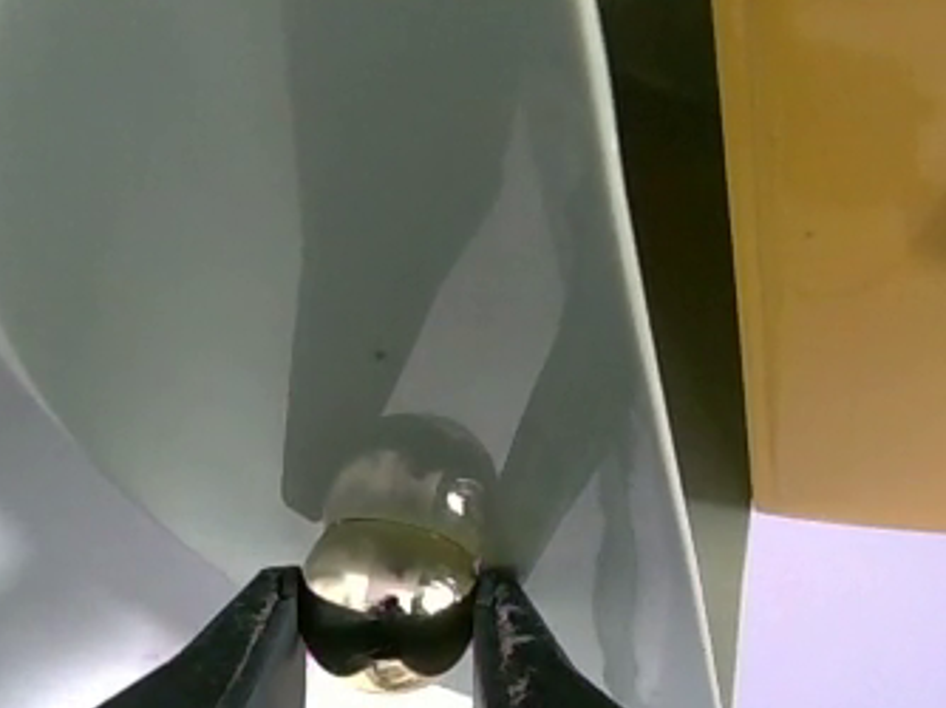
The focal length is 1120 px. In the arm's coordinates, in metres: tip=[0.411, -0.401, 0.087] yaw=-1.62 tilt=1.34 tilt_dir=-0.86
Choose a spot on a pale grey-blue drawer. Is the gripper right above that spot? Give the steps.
Pale grey-blue drawer: pixel (256, 208)
Where the gripper would land: (19, 563)
Offset right in the image ≈ -0.040 m (measured parallel to the ground, though from here the point appears right of the landing spot)
Offset up in the image ≈ 0.048 m
Image right, in the arm's axes = (cos(yaw), sin(yaw)) = (cos(-1.62), sin(-1.62)) = (-0.049, -0.999)
Image up, in the arm's axes = (-sin(yaw), cos(yaw)) = (0.999, -0.049)
Move = offset right × image right + offset up × image up = -0.040 × (-0.049, -0.999) + 0.048 × (0.999, -0.049) = (0.050, 0.038) m
Goal = tip + move = (0.411, -0.401) + (0.050, 0.038) = (0.461, -0.363) m
Length of the move = √(0.050² + 0.038²) = 0.063 m
Lined up (within 0.02 m)? 0.063 ≥ 0.02, so no
